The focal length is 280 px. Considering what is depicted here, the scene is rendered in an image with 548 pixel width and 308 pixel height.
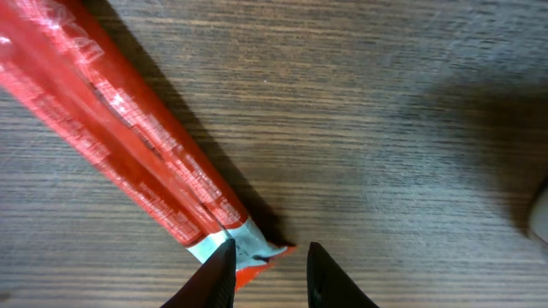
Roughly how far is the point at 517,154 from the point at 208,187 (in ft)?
0.338

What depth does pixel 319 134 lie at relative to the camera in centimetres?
8.7

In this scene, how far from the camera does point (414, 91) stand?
81 millimetres

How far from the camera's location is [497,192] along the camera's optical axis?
101mm

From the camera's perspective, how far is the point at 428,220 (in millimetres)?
106

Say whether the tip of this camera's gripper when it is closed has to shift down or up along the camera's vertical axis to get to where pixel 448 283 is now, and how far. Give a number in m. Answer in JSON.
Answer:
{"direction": "down", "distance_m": 0.025}

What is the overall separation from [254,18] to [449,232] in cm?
10.8

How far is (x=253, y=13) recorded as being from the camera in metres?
0.069

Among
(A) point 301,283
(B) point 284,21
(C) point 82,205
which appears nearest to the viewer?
(B) point 284,21

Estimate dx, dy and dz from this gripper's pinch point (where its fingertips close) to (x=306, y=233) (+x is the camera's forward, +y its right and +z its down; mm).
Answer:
(13, 14, -4)

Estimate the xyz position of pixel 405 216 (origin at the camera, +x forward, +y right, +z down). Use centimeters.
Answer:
(10.5, 5.1, 2.4)

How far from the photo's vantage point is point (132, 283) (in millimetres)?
120

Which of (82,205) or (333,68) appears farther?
(82,205)

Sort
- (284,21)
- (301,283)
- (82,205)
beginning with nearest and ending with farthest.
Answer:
(284,21)
(82,205)
(301,283)

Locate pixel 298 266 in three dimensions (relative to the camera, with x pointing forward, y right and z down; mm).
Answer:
(118, 12, 48)

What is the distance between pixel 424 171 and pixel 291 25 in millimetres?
66

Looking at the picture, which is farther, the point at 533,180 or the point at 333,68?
the point at 533,180

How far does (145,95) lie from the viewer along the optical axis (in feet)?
0.242

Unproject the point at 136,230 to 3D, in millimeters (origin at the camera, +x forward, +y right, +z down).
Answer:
(105, -51, 29)

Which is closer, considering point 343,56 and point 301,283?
point 343,56

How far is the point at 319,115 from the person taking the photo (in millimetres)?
83

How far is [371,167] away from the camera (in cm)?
9.3

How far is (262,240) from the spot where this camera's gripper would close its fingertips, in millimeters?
7

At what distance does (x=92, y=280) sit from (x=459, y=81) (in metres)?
0.157

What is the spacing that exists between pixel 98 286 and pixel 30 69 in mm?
97

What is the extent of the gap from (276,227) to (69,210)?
0.075 m

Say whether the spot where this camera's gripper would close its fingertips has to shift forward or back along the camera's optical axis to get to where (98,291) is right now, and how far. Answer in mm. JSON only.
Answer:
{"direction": "forward", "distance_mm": 27}
